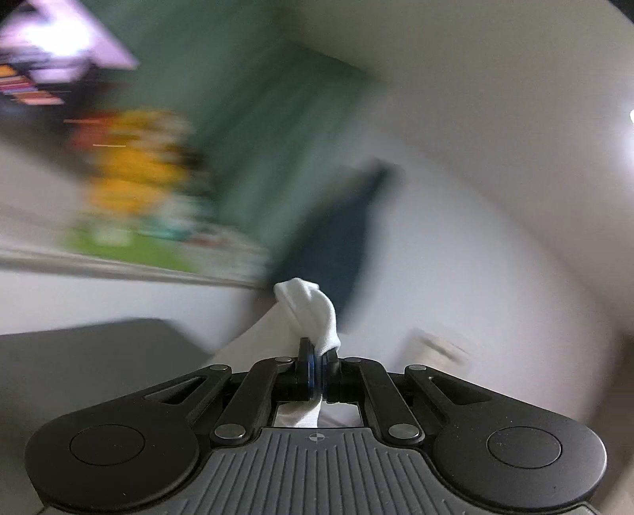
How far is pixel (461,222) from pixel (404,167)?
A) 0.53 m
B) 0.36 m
A
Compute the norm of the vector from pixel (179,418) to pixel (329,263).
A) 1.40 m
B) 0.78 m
A
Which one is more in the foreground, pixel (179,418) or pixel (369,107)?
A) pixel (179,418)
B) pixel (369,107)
A
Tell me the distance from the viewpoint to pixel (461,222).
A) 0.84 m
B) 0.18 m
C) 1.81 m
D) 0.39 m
C
